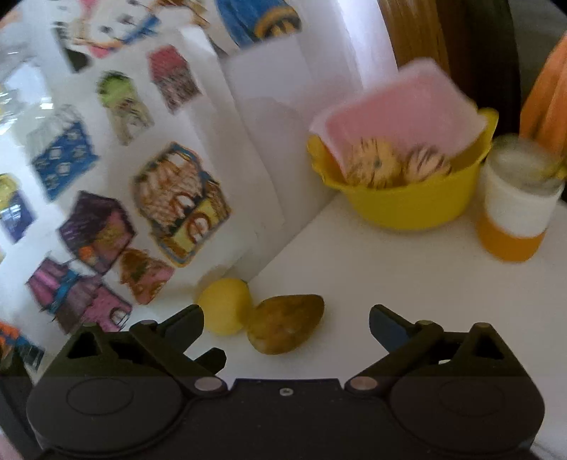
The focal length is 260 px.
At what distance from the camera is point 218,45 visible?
196 millimetres

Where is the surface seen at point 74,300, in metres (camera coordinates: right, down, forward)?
(-0.190, 0.052, 0.179)

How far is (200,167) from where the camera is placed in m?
0.233

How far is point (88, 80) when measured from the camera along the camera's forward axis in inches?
5.36

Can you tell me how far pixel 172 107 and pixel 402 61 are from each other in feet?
0.945

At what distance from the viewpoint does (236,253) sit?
29.2cm

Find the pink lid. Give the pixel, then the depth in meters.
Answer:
[404, 113], 0.221 meters

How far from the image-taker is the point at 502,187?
160 mm

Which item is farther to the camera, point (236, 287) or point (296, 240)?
point (296, 240)

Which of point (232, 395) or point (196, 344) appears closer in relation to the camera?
point (232, 395)

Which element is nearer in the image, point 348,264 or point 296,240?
point 348,264

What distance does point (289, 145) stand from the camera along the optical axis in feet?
0.971

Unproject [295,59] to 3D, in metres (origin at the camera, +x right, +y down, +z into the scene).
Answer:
(0.011, -0.215, 0.256)

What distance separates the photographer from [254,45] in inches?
8.63

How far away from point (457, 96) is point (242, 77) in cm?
22.0

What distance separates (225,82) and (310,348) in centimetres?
26.6

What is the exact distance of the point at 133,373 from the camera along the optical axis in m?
0.054

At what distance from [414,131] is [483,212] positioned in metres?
0.108
